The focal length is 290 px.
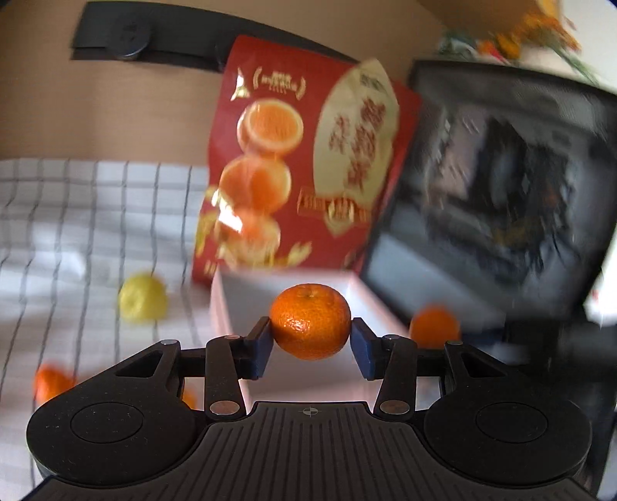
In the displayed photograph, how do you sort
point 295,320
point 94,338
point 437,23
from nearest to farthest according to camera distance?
point 295,320
point 94,338
point 437,23

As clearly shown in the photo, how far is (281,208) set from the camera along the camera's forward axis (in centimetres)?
34.6

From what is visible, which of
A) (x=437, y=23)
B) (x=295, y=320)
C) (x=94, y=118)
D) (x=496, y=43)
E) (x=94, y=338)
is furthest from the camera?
(x=437, y=23)

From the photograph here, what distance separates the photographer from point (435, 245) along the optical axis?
0.433 m

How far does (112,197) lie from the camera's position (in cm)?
32.6

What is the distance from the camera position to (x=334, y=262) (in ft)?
1.309

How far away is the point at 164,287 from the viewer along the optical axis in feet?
0.988

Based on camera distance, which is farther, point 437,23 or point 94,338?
point 437,23

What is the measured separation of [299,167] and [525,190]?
11.72 inches

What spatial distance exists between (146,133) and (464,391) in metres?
0.413

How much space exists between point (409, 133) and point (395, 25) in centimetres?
23.7

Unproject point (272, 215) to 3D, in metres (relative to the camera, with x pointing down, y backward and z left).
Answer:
(-0.046, -0.347, 0.044)

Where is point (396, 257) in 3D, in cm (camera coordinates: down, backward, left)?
(0.6, -43.1, -13.4)

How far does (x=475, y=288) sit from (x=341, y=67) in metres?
0.335

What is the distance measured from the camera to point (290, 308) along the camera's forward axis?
0.131 m

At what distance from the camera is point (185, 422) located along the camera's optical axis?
52 mm

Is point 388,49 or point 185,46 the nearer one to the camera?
point 185,46

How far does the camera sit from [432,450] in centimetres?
4.6

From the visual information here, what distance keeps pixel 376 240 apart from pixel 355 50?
320mm

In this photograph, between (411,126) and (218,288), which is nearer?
(218,288)

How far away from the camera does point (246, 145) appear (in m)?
0.314

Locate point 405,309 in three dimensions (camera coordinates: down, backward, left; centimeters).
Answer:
(8.3, -40.8, -14.4)

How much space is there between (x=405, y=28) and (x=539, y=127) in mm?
309
